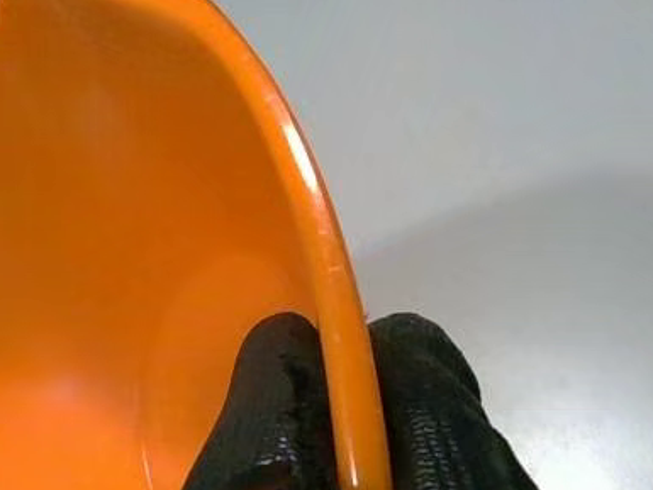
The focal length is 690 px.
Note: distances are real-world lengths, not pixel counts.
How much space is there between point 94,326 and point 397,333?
121 millimetres

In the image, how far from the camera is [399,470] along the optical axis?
6.3cm

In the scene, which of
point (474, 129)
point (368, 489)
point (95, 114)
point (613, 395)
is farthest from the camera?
point (474, 129)

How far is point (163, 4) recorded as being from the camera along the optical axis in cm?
9.2

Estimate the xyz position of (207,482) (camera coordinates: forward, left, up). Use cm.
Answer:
(6.0, 1.1, -2.1)

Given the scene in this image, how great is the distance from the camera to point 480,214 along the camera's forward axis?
0.848 feet

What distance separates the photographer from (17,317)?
0.184 metres

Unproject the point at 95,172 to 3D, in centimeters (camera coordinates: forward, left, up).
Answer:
(15.2, 5.2, 1.6)

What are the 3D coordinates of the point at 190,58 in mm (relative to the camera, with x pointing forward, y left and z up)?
(98, 19, 26)

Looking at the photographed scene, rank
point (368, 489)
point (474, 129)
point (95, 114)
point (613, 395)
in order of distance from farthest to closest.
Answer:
1. point (474, 129)
2. point (613, 395)
3. point (95, 114)
4. point (368, 489)

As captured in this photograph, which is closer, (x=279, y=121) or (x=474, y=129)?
(x=279, y=121)

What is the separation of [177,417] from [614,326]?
0.128 m

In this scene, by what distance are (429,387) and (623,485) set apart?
0.419 ft

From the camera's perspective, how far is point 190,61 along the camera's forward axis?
9.8 cm

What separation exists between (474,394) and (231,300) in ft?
0.257

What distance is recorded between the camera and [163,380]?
17.0 cm

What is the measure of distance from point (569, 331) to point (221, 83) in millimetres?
152

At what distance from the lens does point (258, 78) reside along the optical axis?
8.0cm

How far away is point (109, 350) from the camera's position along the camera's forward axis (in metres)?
0.180

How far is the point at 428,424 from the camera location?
0.065 m

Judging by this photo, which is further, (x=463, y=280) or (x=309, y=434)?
(x=463, y=280)

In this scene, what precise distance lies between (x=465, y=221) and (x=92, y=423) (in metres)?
0.150

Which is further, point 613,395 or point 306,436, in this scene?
point 613,395
